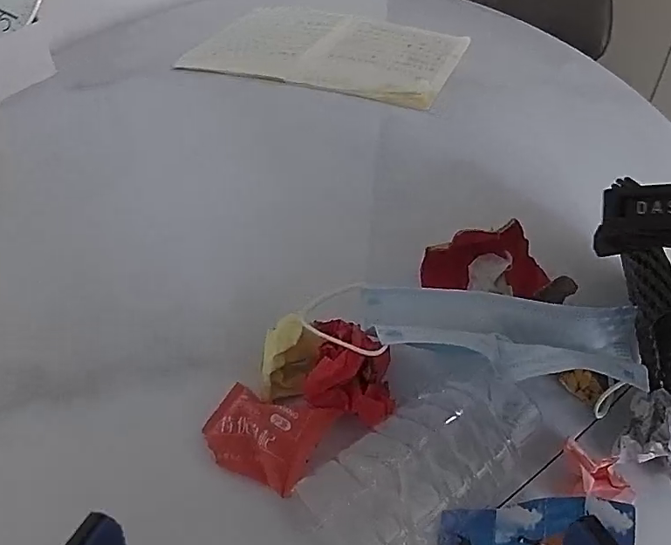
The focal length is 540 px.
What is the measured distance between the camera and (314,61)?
583 mm

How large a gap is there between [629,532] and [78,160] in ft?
1.729

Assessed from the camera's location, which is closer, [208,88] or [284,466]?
[284,466]

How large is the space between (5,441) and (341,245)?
0.878ft

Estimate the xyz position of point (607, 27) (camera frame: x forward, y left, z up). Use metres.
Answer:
(0.726, -0.425, 0.417)

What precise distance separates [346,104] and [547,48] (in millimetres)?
338

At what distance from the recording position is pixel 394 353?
0.327 metres

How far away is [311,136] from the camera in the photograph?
1.586 ft

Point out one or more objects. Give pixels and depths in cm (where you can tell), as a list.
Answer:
- blue face mask (490, 326): 29.0 cm
- clear crushed bottle (421, 465)
- orange snack wrapper (264, 438): 26.3 cm
- open notebook (334, 51): 60.1 cm
- round white table (91, 229): 40.8 cm

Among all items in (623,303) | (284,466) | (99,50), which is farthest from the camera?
(99,50)

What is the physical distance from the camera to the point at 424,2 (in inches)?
29.25

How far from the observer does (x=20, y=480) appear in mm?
267

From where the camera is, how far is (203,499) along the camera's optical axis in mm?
266

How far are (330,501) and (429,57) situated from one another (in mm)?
520

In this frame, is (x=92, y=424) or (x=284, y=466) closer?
(x=284, y=466)

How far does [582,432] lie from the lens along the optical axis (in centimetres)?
29.4

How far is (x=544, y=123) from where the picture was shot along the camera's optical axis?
20.36 inches

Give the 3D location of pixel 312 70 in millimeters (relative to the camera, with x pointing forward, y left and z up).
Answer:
(569, 25, 226)
